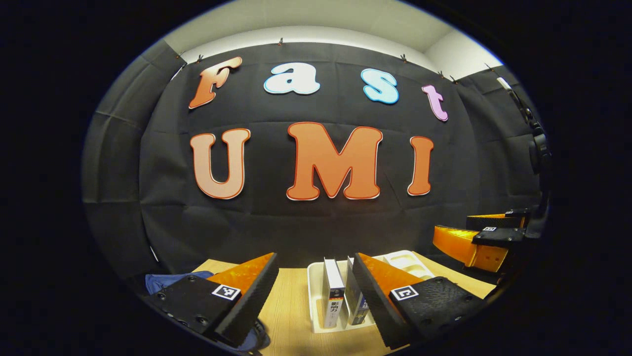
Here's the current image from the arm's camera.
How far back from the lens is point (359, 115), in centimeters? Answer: 59.2 centimeters.
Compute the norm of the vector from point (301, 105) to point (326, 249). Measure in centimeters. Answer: 71.2 centimeters.
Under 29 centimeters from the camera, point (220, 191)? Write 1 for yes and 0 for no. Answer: 0
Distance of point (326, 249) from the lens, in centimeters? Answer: 65.4 centimeters.
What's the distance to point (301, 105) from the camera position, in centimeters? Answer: 57.6 centimeters.
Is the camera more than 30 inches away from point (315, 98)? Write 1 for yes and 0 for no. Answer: 0
